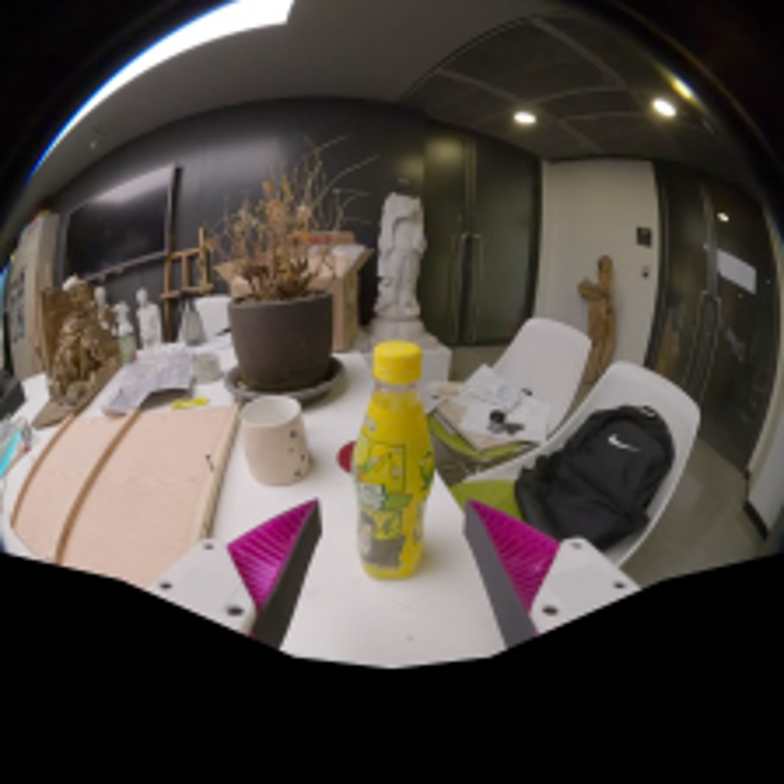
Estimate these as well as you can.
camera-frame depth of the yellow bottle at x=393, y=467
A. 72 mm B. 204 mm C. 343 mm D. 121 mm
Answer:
B
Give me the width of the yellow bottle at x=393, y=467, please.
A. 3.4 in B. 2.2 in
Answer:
B
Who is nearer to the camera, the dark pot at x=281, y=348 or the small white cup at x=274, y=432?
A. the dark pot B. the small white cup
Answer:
B
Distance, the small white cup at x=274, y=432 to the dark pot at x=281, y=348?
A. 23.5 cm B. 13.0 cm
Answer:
A
